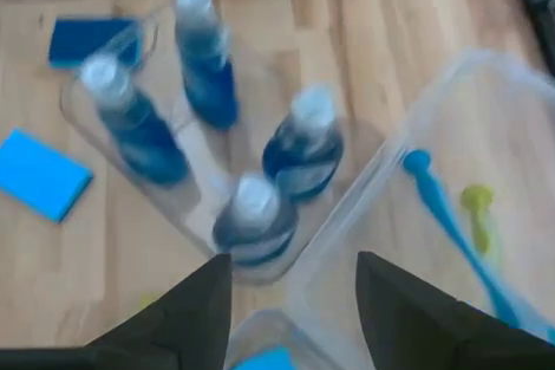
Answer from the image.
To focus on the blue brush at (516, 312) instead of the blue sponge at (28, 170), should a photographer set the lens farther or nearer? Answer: nearer
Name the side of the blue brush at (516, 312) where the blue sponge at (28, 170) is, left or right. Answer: left
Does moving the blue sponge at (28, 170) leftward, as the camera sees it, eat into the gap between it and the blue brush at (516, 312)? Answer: no
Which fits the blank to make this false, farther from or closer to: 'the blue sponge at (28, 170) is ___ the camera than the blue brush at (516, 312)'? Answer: closer to
